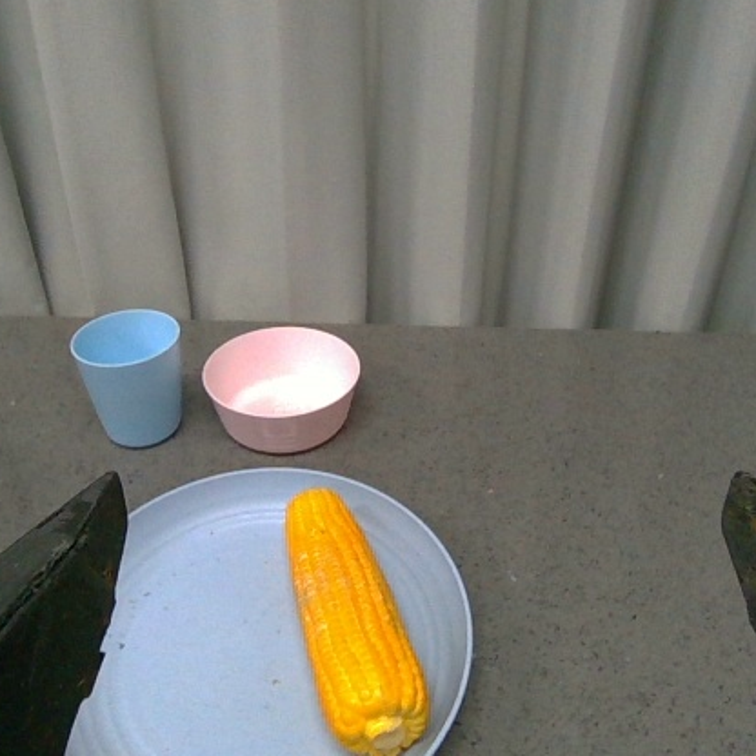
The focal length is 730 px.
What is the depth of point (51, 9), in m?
0.545
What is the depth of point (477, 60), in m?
0.573
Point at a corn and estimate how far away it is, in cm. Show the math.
Pixel: (355, 620)
Endpoints: (304, 634), (398, 611)
Apparent span = √((398 - 304)² + (634 - 611)²) = 97 px
Real span ≈ 4.8 cm
Depth = focal length · real span / apparent span = 730 · 4.8 / 97 = 36.1 cm
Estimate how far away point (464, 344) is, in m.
0.667
